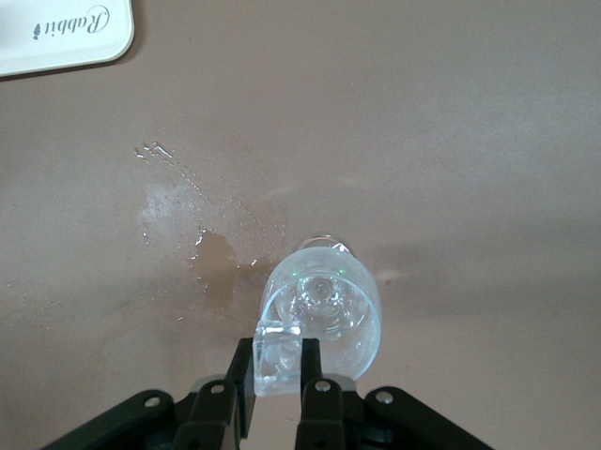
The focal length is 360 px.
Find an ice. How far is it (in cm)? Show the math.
Position in the image: (278, 339)
Edge pixels: (277, 321), (277, 394)
Size in the image = 394 − 321 = 73 px
True size ≈ 3.1 cm
Depth = focal length × true size ÷ size in the image = 360 × 3.1 ÷ 73 = 15.3 cm
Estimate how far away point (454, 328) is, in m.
0.379
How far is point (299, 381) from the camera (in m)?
0.144
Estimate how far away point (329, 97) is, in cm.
37.6
